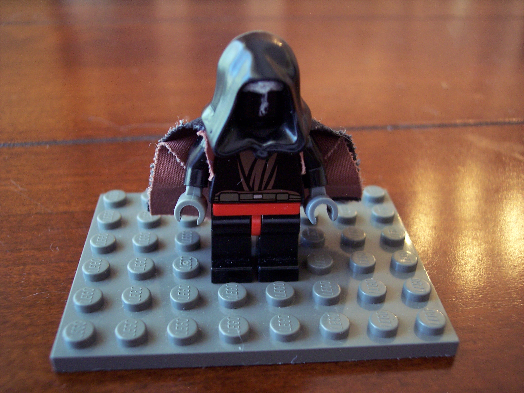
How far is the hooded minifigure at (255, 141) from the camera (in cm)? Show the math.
Edge pixels: (284, 41), (152, 213)
Real size ≈ 3.6 cm
Size in the image = sqrt((284 - 152)^2 + (213 - 41)^2) = 217 px
Focal length ≈ 590 px
Depth = focal length * real size / size in the image = 590 * 3.6 / 217 = 9.8 cm
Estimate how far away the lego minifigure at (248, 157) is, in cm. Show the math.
Edge pixels: (260, 30), (260, 282)
Real size ≈ 4.2 cm
Size in the image = 282 - 30 = 252 px
Depth = focal length * real size / size in the image = 590 * 4.2 / 252 = 9.8 cm
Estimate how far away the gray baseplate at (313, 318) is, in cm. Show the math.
Edge pixels: (52, 349), (457, 336)
Real size ≈ 7.6 cm
Size in the image = sqrt((457 - 52)^2 + (349 - 336)^2) = 405 px
Depth = focal length * real size / size in the image = 590 * 7.6 / 405 = 11.1 cm
